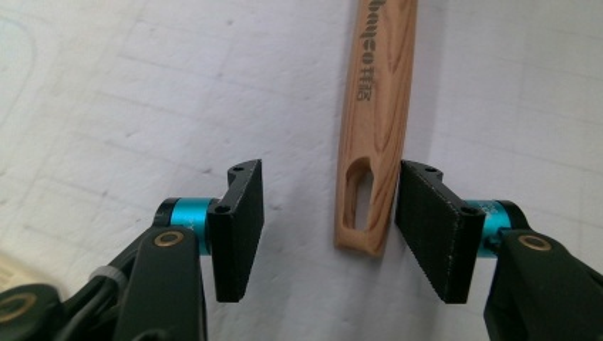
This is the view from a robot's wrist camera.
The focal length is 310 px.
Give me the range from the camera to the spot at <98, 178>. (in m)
0.118m
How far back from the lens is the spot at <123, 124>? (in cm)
12.4cm
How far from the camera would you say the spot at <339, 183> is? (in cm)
10.5cm
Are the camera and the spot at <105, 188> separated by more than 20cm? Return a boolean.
False
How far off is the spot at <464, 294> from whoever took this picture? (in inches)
2.7in
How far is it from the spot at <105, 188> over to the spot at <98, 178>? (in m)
0.005m
